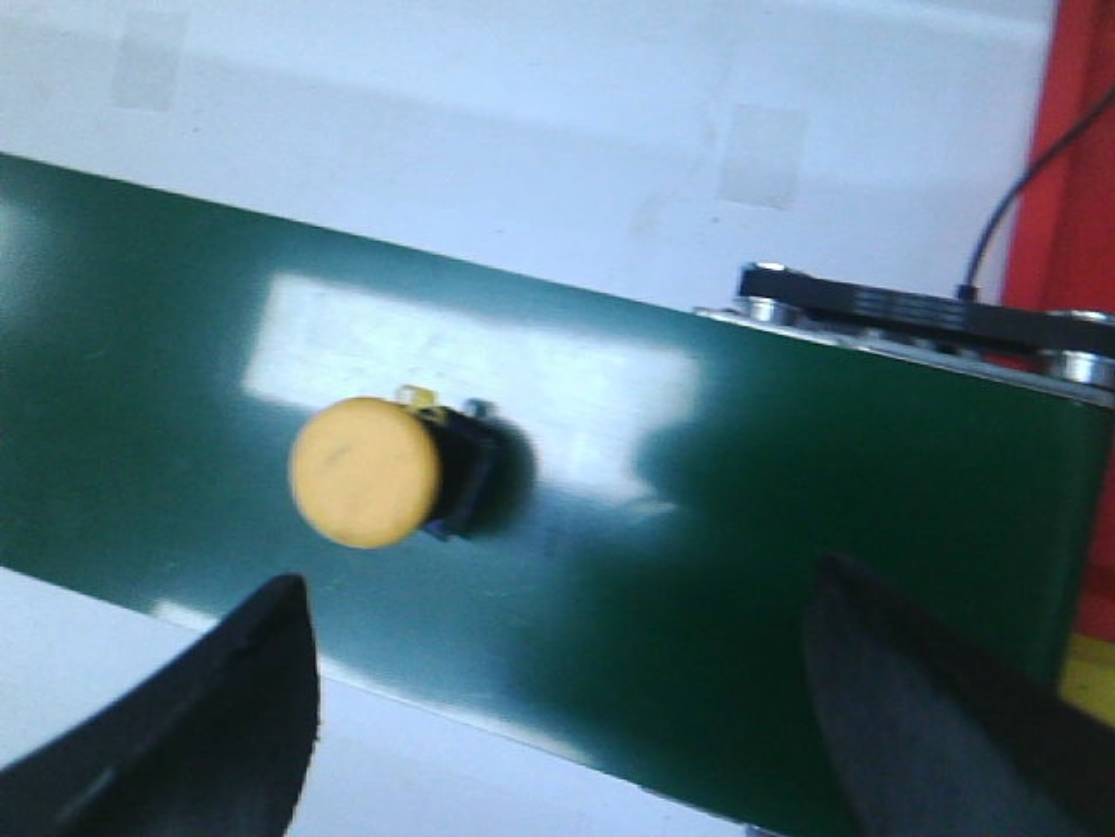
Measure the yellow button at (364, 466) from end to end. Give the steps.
Actual span ≈ 3.1 cm
Opposite edges: (364, 398), (364, 546)
Apparent span = 546 − 398 = 148 px
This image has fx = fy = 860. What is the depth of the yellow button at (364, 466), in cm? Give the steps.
Depth = focal length × actual span / apparent span = 860 × 3.1 / 148 = 18.0 cm
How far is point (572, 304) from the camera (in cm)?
27.8
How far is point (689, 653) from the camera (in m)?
0.266
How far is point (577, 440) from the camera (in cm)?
27.5
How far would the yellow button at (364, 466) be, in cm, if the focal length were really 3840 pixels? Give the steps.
Depth = focal length × actual span / apparent span = 3840 × 3.1 / 148 = 80.4 cm
